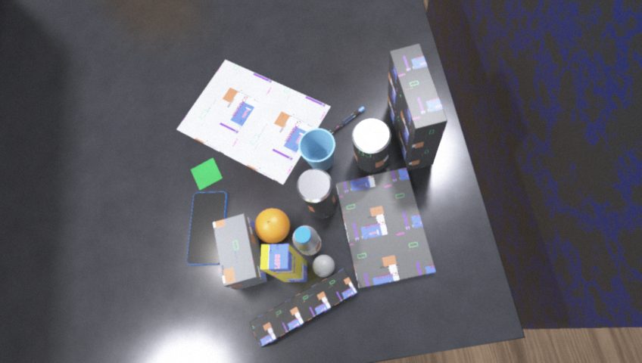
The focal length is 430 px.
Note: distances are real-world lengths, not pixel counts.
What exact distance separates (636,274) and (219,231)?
0.720 metres

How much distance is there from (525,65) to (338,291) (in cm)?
63.8

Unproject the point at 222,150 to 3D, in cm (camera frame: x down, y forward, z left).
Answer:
(-6.9, 97.5, 22.1)

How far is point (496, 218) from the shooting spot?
1355mm

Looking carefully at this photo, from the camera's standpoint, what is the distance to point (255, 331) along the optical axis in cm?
80.1

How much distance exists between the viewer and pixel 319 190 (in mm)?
785

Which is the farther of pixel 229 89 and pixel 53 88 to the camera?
pixel 53 88

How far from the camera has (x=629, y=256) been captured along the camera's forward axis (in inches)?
27.98

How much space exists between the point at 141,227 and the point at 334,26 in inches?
25.49

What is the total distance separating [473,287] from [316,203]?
1.109 ft

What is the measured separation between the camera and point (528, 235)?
3.671ft

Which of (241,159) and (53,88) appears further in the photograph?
(53,88)

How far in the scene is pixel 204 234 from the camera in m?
0.907

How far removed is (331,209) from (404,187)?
0.515ft

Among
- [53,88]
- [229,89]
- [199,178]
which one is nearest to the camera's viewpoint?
[199,178]

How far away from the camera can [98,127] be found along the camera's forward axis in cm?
103.9

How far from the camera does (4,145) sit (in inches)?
41.60

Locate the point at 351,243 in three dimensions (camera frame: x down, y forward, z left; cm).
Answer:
(12.4, 85.5, -6.1)

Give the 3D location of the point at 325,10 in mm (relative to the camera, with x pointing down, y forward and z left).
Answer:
(-422, 1067, -10)

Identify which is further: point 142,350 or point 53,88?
point 53,88

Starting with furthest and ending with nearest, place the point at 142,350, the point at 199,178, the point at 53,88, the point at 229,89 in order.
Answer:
the point at 53,88, the point at 229,89, the point at 199,178, the point at 142,350

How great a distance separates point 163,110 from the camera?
103.2 cm

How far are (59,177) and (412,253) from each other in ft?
2.691
